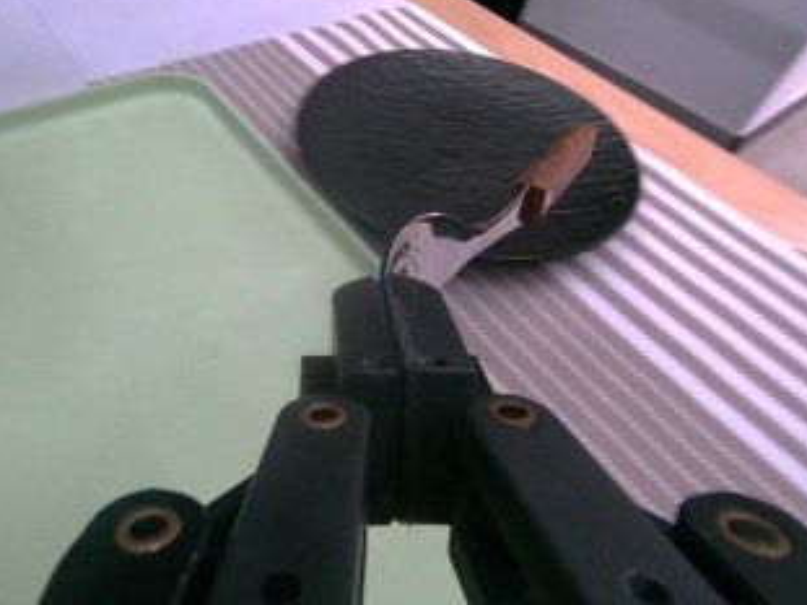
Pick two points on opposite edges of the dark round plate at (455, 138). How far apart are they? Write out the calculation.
Real span ≈ 20.2 cm
Edges: (296, 118), (637, 188)
Apparent span = sqrt((637 - 296)^2 + (188 - 118)^2) = 348 px
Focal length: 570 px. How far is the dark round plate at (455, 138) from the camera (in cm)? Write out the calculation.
Depth = focal length * real span / apparent span = 570 * 20.2 / 348 = 33.1 cm
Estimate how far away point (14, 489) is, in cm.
20.7
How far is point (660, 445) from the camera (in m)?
0.243
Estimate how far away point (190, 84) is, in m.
0.375
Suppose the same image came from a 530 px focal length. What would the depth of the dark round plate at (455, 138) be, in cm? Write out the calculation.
Depth = focal length * real span / apparent span = 530 * 20.2 / 348 = 30.8 cm
